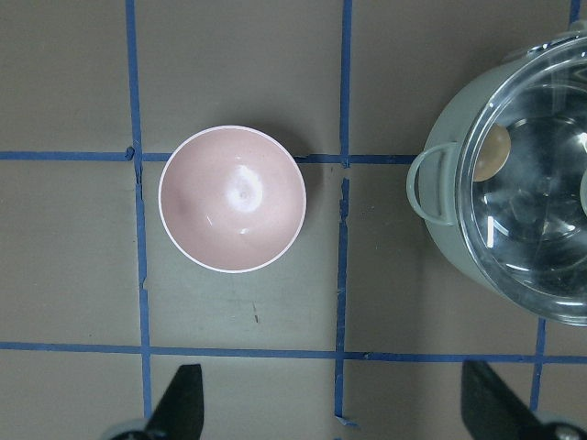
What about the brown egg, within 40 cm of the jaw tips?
Yep.
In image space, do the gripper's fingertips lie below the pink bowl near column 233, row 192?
Yep.
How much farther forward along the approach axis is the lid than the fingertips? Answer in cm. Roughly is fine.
About 29 cm.
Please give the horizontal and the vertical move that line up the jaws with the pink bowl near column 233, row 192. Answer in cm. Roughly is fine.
Left: 8 cm; up: 6 cm.
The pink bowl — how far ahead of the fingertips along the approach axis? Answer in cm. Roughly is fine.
About 33 cm.
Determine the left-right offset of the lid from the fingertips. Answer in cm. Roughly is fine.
Right: 22 cm.
